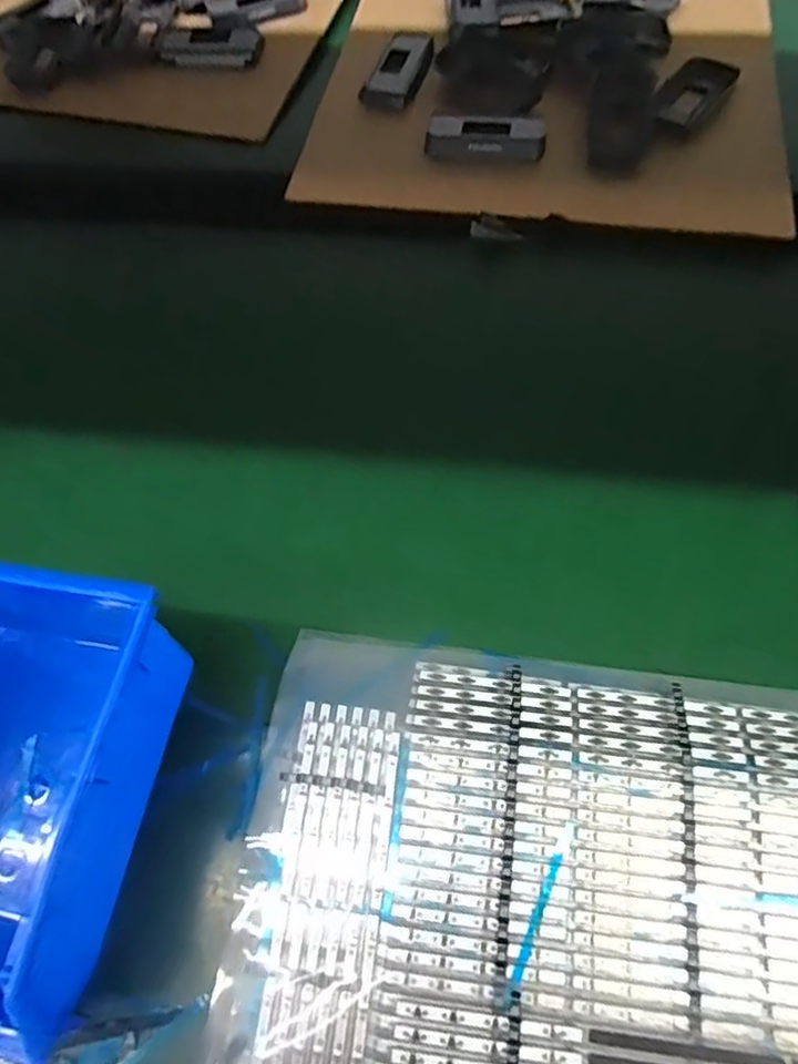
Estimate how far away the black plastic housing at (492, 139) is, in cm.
42.9
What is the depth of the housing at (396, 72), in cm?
47.1
